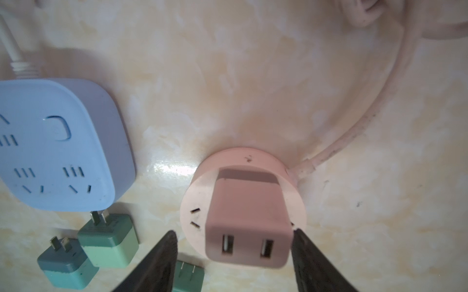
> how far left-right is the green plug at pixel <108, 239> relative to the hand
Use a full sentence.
The horizontal offset in the image from the tool tip to the green plug at pixel <108, 239> is 4.5 inches to the left.
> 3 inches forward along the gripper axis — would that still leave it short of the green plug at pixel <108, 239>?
no
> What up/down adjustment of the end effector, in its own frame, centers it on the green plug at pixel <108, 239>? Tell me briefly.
Go 2.1 inches down.
